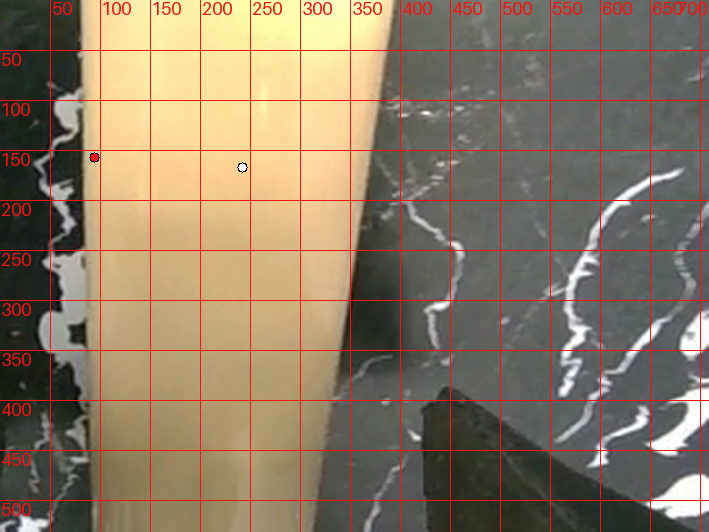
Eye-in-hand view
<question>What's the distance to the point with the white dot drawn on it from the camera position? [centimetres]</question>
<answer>It's about 10.7 cm away.</answer>
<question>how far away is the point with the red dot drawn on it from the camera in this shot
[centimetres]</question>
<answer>Estimated at 11.3 cm.</answer>
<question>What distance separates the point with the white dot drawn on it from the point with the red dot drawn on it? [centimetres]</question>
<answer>About 1.9 cm, straight-line.</answer>
